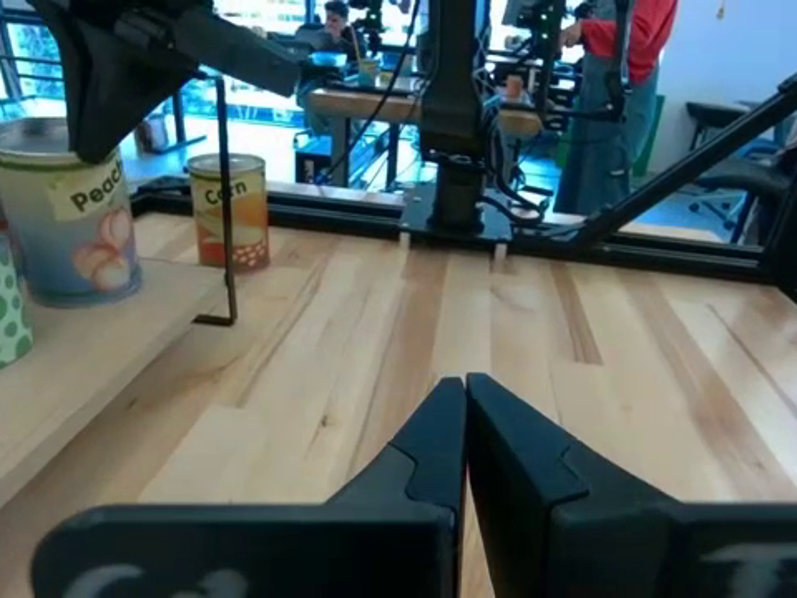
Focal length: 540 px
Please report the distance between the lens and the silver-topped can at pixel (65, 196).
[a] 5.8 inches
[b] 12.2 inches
[b] 12.2 inches
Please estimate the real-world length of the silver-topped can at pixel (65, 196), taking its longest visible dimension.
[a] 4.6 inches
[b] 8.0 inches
[a] 4.6 inches
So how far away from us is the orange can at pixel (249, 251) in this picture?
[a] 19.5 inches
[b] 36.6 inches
[a] 19.5 inches
